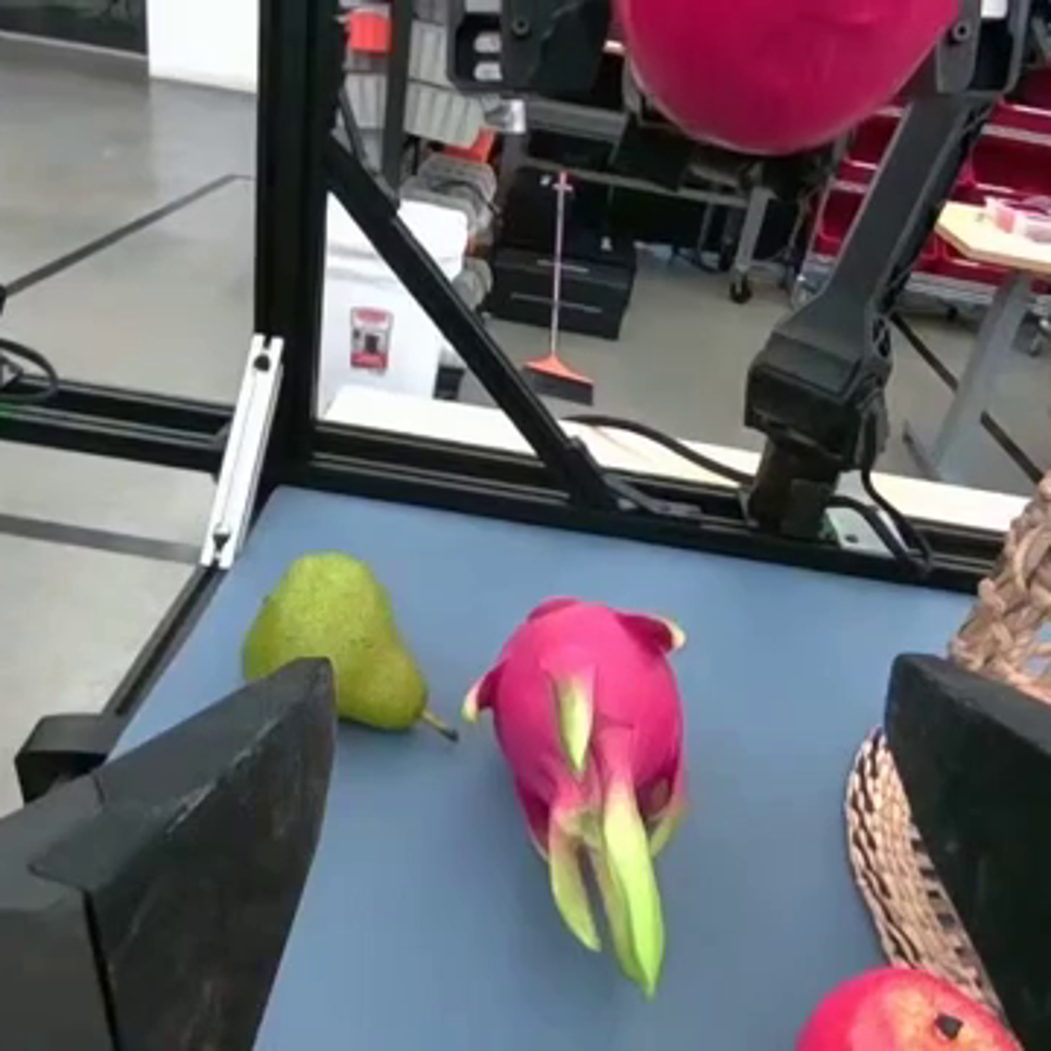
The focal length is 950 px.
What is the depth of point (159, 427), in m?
0.664
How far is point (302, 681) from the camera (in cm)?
9.7
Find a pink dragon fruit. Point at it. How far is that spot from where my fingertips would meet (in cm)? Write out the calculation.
Where the fingertips would meet: pixel (609, 691), depth: about 10.9 cm
Pink dragon fruit: pixel (579, 742), depth: about 36.4 cm
Forward = object depth - fingertip depth = 36.4 - 10.9 = 25.5 cm
Right of the fingertips: about 1.3 cm
Down from the fingertips: about 6.3 cm
Total distance = sqrt(forward^2 + right^2 + down^2) = sqrt(25.5^2 + 1.3^2 + 6.3^2) = 26.3 cm
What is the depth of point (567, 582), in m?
0.599
